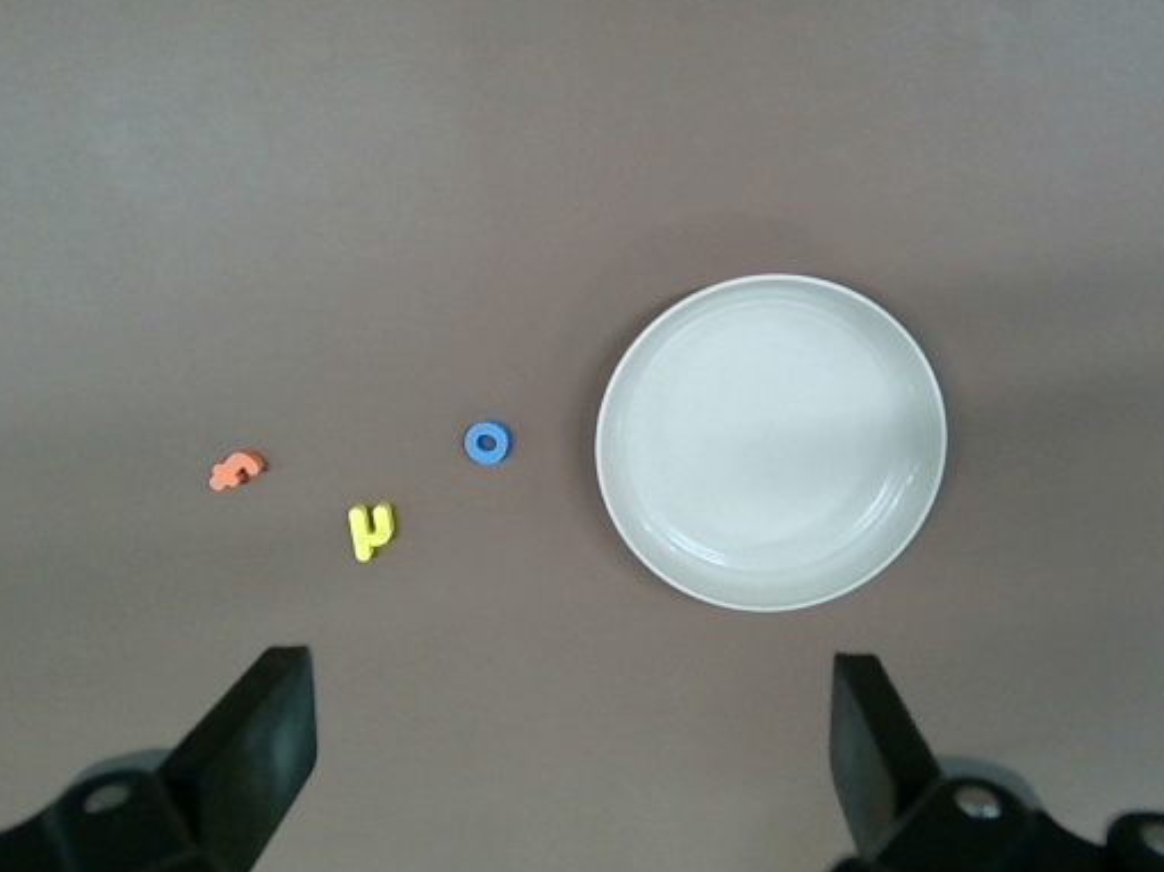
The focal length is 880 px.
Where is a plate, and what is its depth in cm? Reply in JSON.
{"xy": [773, 422], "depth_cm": 51.5}
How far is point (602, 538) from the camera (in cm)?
53.1
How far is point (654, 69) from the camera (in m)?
0.479
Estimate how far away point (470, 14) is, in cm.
47.3
